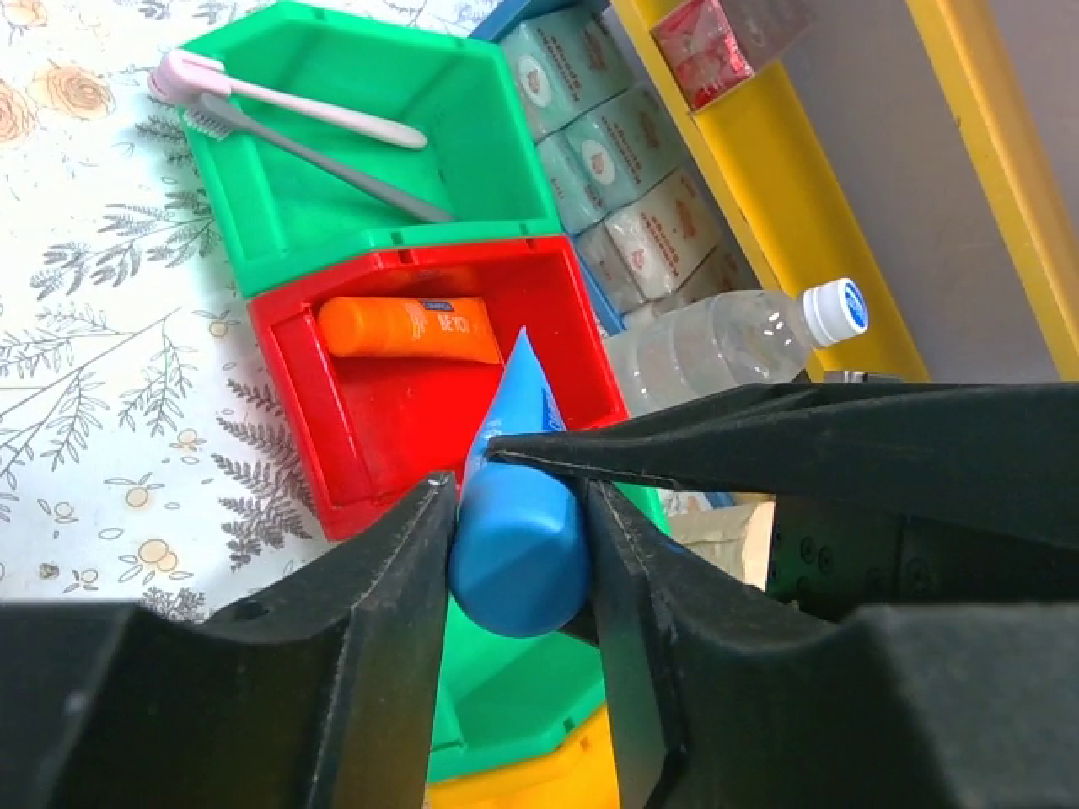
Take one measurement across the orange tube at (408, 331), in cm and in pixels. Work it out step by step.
Real size ≈ 3.0 cm
Edges: (408, 356), (409, 299)
Size in the image = √((409 - 408)² + (356 - 299)²) = 57 px
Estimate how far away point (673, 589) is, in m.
0.08
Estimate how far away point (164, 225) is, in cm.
31.5
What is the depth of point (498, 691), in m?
0.35
